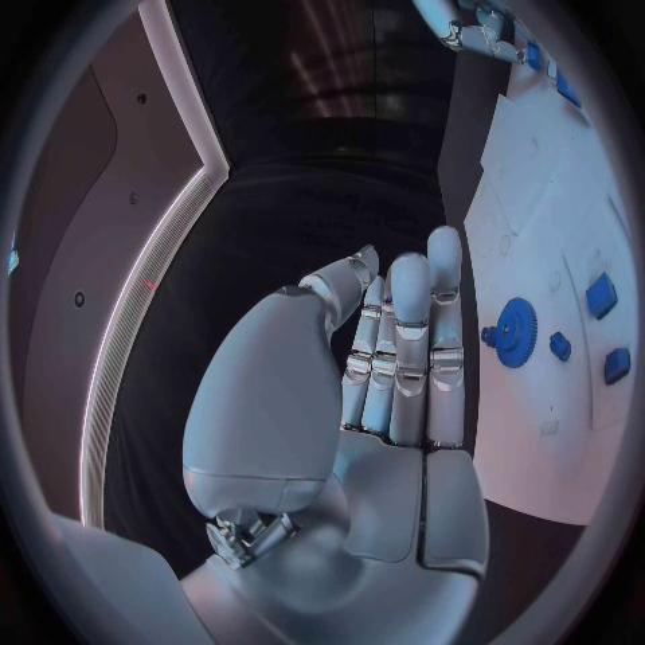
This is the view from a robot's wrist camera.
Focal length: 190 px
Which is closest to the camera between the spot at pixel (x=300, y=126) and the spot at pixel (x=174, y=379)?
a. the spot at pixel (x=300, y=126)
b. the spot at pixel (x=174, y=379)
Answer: b. the spot at pixel (x=174, y=379)
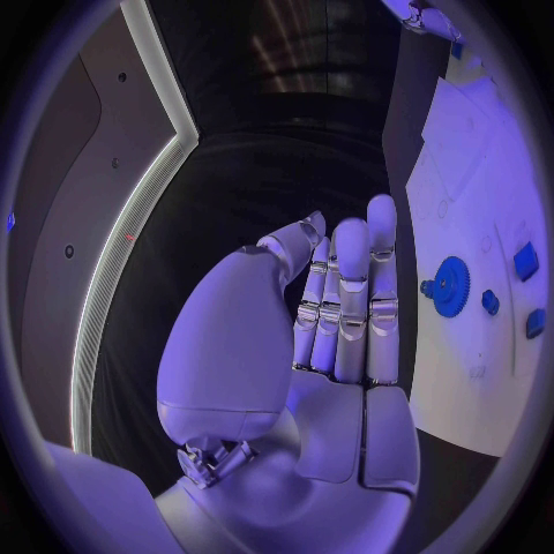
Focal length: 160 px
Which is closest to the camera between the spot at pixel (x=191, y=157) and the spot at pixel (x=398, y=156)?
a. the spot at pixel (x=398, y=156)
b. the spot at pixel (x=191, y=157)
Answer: a. the spot at pixel (x=398, y=156)
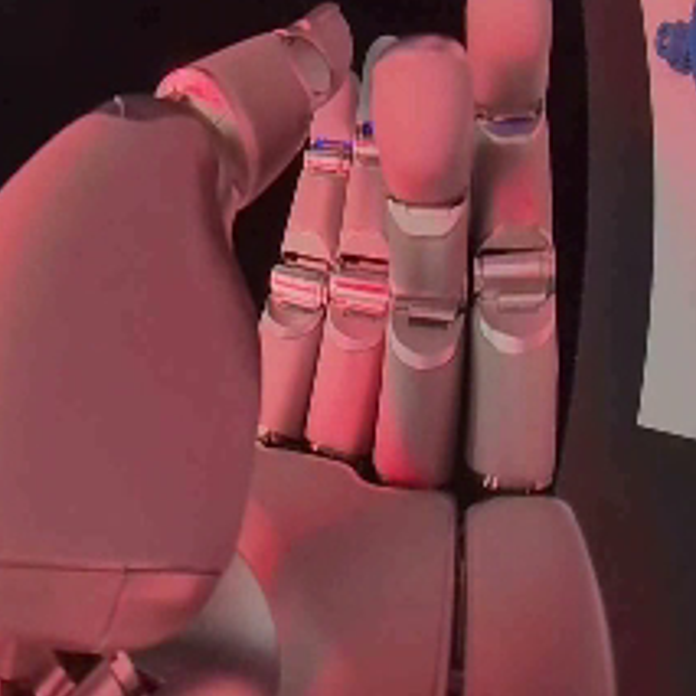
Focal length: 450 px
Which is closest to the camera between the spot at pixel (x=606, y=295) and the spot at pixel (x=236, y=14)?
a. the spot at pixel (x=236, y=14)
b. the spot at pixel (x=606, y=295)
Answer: b. the spot at pixel (x=606, y=295)
